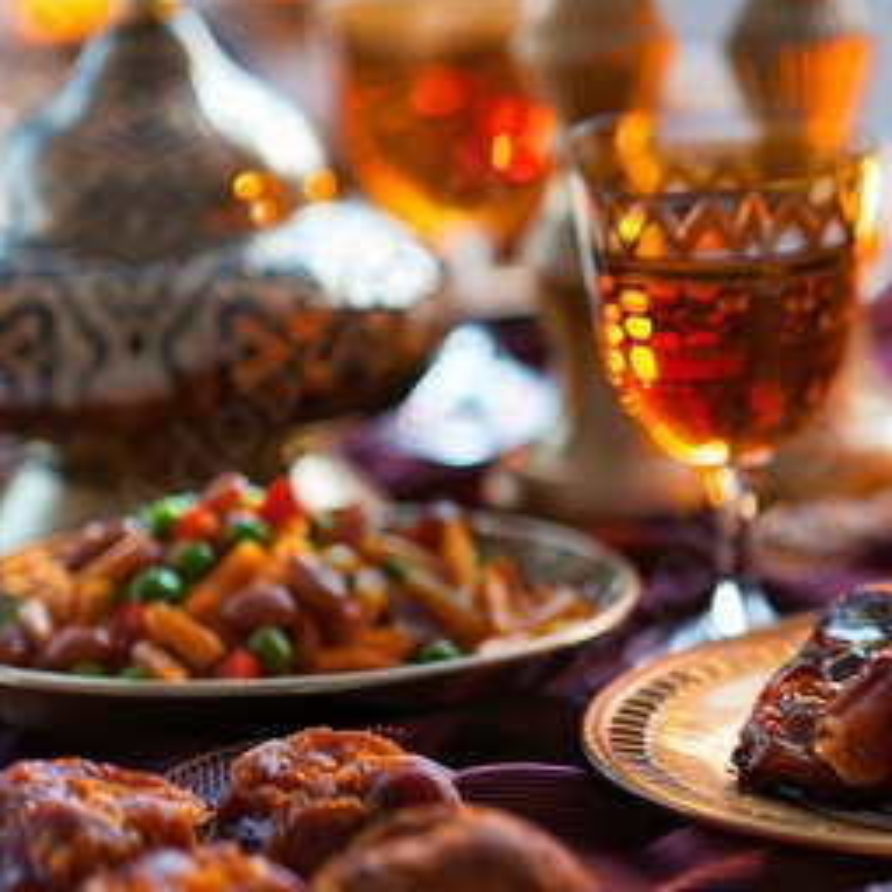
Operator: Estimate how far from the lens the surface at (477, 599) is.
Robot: 106.9 centimeters
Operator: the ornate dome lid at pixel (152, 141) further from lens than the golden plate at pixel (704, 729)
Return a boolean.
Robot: True
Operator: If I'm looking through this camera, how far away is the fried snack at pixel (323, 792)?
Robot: 88.5 centimeters
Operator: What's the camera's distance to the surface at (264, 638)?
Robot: 101.9 centimeters
